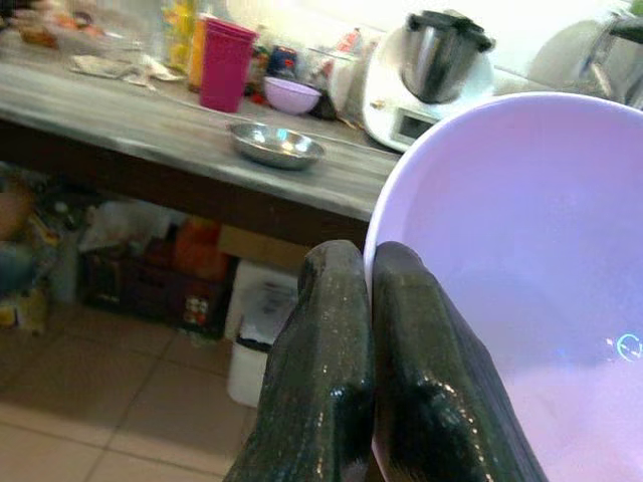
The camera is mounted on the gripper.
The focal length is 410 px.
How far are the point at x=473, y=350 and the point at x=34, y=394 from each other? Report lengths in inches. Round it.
46
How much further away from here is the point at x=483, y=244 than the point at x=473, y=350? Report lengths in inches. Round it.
3
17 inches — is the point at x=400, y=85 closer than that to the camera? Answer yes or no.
No
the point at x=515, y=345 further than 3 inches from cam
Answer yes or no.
Yes
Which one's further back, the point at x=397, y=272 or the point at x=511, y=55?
point at x=511, y=55
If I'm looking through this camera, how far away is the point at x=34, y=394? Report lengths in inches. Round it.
37
